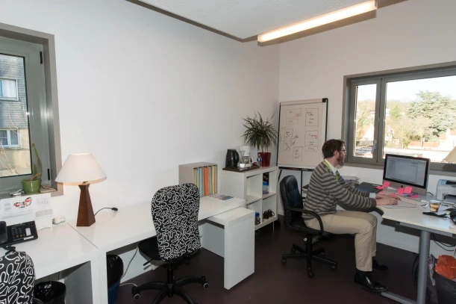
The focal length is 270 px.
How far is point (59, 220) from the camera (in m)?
2.097
